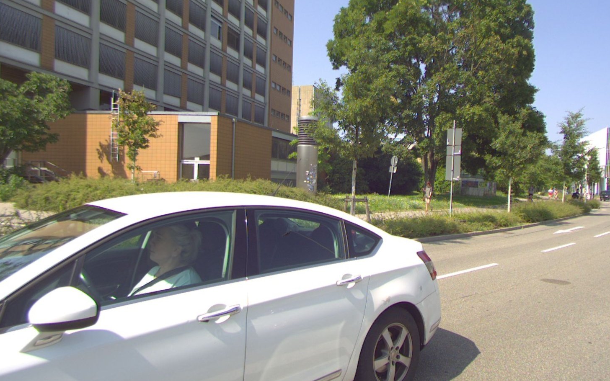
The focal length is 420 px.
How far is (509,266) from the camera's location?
837cm

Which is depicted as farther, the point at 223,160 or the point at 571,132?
the point at 571,132

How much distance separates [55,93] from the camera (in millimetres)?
21031

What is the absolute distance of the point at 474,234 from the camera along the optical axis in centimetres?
1460

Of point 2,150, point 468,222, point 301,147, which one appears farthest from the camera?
point 2,150

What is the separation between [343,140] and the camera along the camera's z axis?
11289 mm

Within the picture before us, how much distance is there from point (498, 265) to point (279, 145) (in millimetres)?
23449

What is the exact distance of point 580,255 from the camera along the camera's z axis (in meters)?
10.0

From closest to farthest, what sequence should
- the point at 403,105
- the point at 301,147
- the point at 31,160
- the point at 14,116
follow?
the point at 301,147 → the point at 14,116 → the point at 31,160 → the point at 403,105

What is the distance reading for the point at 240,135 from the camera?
25.6 meters

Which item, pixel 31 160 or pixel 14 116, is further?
pixel 31 160

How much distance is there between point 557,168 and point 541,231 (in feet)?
48.3

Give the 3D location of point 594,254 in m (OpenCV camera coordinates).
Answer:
(7.02, 1.50, 9.94)

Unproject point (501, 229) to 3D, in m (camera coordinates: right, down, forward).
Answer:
(7.75, 1.48, 16.25)

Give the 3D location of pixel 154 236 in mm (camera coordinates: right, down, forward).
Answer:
(-1189, 353, 3324)

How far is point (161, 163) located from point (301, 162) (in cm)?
1014

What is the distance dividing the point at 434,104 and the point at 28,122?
80.1 ft

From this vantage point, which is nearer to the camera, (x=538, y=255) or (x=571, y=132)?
(x=538, y=255)

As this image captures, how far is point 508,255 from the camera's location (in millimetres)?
9719

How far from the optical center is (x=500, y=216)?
57.7ft

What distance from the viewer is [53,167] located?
26232 millimetres

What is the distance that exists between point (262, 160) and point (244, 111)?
23713mm

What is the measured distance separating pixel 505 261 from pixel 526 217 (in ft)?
42.9
